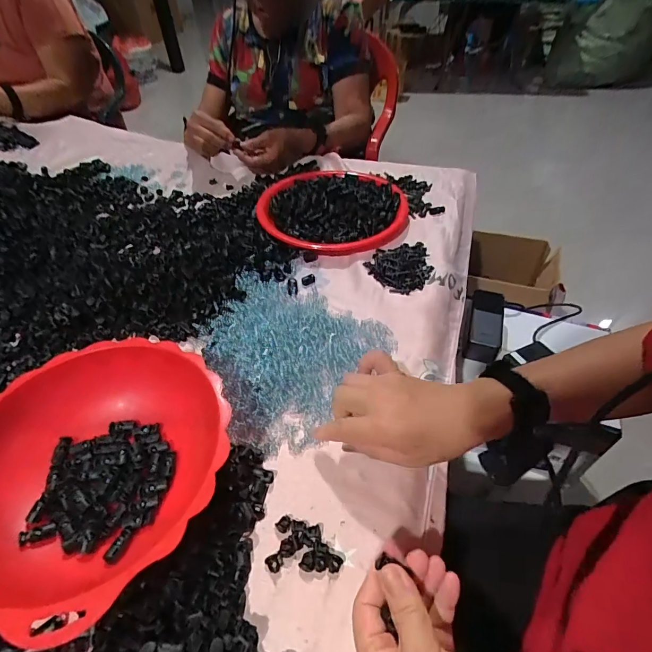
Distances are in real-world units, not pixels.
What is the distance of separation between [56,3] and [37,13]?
5.3 centimetres

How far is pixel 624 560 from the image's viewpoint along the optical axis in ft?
1.043

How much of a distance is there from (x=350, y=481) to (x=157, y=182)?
0.733m

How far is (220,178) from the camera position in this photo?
2.777 ft

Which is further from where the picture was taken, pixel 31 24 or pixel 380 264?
pixel 31 24

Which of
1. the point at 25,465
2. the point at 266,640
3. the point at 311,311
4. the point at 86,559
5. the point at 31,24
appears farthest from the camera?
the point at 31,24

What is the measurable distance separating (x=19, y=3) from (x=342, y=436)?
136.8cm

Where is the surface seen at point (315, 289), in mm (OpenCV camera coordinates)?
(-15, -54, 590)

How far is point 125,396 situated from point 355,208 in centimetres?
46.4

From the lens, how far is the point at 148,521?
0.362 meters

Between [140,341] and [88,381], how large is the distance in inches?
2.63

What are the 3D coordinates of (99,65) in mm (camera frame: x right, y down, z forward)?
(-703, -808, 1233)

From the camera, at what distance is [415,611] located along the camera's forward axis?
0.262m

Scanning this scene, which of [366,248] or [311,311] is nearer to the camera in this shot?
[311,311]

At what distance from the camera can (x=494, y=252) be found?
124.7 cm

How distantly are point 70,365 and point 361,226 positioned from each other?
45.3cm

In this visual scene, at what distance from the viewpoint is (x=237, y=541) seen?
349 millimetres

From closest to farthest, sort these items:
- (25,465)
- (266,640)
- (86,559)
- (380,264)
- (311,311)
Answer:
1. (266,640)
2. (86,559)
3. (25,465)
4. (311,311)
5. (380,264)

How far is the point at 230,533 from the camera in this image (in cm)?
35.1

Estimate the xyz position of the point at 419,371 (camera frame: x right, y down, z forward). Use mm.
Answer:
(113, 55, 479)

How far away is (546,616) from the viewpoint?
1.138 ft

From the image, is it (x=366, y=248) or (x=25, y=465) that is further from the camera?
(x=366, y=248)

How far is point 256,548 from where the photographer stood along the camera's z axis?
1.161ft
